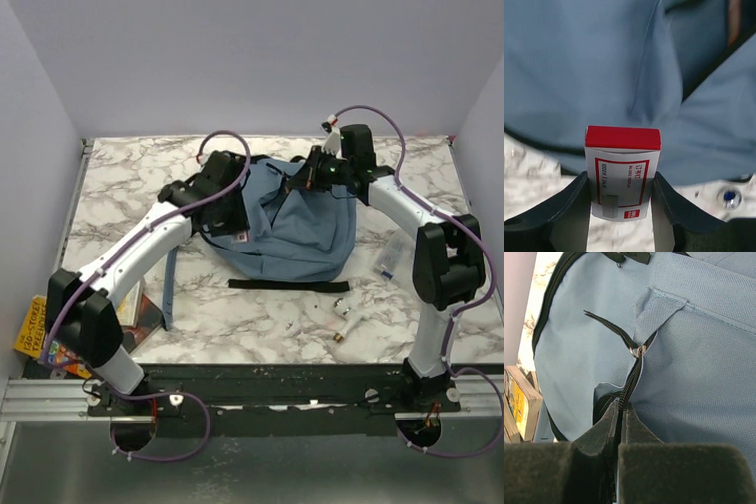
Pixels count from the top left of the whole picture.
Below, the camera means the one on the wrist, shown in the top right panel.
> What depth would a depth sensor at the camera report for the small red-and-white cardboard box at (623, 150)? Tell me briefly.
Roughly 0.109 meters from the viewpoint.
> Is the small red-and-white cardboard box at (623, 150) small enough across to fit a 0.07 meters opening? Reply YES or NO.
YES.
